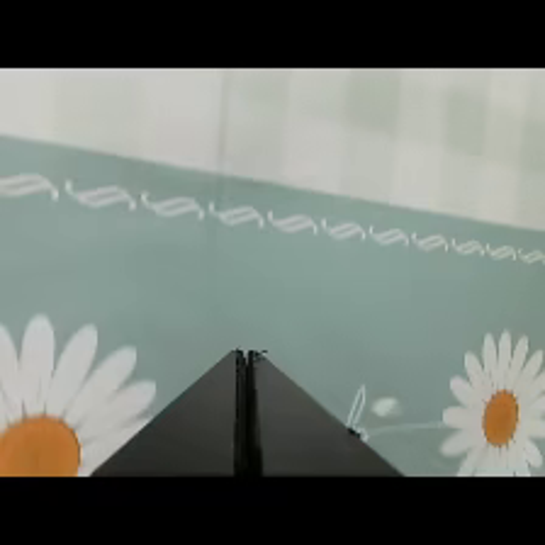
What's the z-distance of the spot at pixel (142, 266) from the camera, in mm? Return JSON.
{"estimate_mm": 276}
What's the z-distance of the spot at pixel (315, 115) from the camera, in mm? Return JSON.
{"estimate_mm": 317}
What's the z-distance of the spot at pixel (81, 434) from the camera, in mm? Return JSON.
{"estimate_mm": 263}
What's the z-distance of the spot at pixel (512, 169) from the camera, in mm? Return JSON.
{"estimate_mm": 401}
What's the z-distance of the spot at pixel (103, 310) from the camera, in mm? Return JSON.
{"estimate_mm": 267}
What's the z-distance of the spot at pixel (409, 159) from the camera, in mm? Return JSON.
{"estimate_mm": 354}
